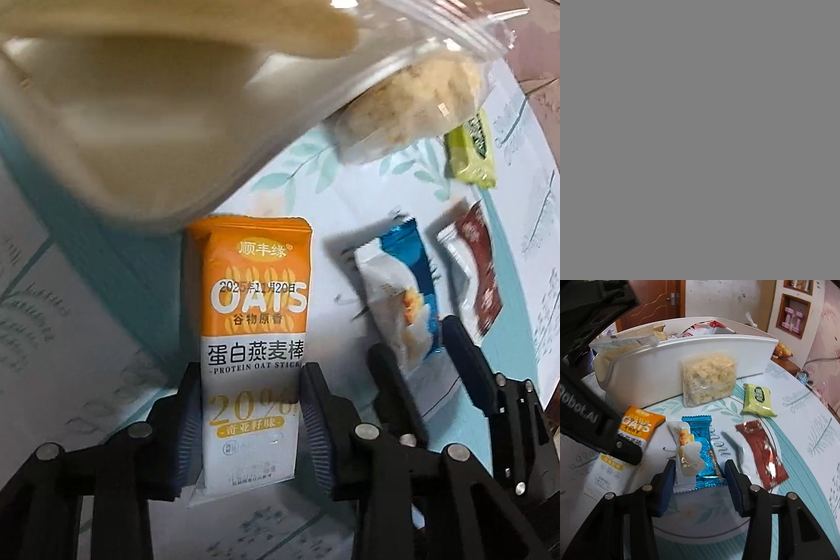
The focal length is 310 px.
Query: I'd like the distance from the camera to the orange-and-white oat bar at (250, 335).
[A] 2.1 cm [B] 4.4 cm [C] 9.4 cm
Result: C
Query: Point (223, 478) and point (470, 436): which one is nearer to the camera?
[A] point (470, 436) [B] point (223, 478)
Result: B
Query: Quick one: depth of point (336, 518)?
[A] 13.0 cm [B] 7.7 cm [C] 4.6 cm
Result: A
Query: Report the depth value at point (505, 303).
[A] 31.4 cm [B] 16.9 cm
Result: B
